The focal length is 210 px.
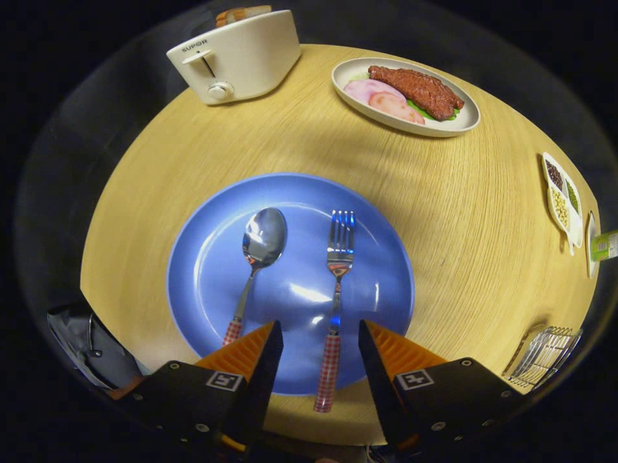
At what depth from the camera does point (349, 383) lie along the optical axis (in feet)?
0.41

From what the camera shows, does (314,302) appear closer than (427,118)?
Yes

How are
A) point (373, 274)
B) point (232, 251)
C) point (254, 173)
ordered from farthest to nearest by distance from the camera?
point (254, 173) → point (232, 251) → point (373, 274)

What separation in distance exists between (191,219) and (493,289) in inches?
12.45

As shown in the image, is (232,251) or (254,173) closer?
(232,251)

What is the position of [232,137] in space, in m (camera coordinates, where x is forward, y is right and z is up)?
(0.235, -0.101, 0.140)

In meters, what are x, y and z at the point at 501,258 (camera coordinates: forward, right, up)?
(0.155, 0.208, -0.031)

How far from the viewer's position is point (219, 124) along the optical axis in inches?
9.62

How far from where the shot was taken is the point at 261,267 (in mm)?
182

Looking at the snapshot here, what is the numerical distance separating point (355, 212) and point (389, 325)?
11.1cm

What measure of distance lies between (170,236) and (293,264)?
0.529 feet

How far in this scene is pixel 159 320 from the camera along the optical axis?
0.20m

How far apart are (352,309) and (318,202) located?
11.1 cm

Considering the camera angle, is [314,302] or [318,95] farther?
[318,95]

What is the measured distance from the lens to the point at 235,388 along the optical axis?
2.24 inches

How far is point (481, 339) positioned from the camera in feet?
0.46

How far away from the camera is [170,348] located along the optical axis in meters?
0.19

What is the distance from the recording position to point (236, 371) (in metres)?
0.08

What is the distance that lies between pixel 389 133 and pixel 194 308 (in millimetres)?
300

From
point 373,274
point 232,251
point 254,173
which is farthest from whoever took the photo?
point 254,173

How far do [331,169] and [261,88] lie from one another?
0.553ft

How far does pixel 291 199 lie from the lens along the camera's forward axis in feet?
0.62

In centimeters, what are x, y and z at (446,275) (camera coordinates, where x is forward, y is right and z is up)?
(16.6, 13.0, -4.7)
